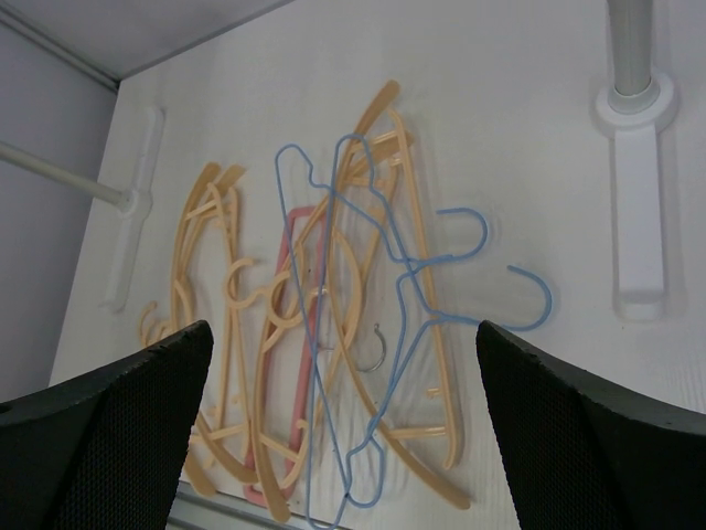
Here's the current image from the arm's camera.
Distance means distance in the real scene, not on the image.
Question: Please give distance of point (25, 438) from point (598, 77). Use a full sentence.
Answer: Point (598, 77) lies at a distance from point (25, 438) of about 48.8cm.

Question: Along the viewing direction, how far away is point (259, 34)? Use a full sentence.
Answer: From where the picture was taken, point (259, 34) is about 69.3cm away.

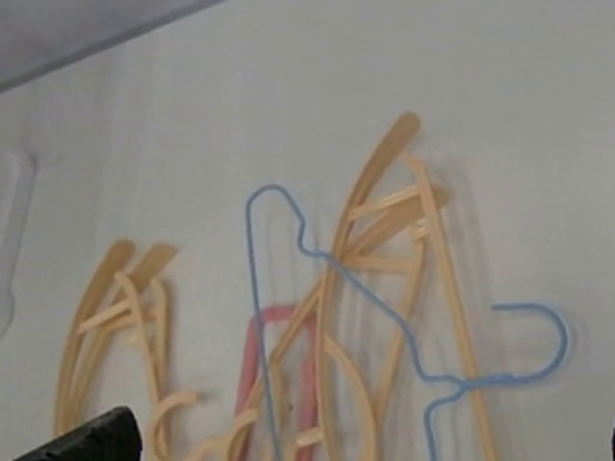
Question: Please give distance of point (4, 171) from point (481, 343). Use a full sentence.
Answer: Point (481, 343) lies at a distance from point (4, 171) of about 60.8cm.

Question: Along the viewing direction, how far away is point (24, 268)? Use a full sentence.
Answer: From where the picture was taken, point (24, 268) is about 82.4cm away.

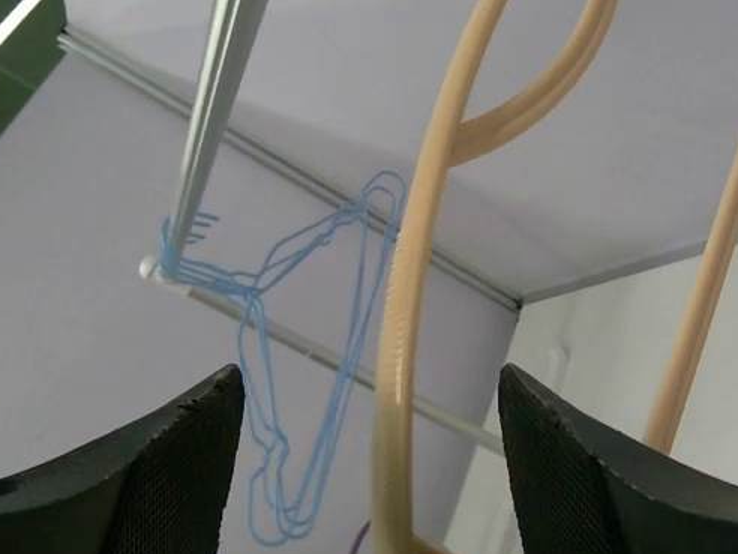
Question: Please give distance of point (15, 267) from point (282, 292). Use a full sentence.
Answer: Point (282, 292) lies at a distance from point (15, 267) of about 40.6cm.

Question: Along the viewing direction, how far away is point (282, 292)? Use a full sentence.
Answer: From where the picture was taken, point (282, 292) is about 103.1cm away.

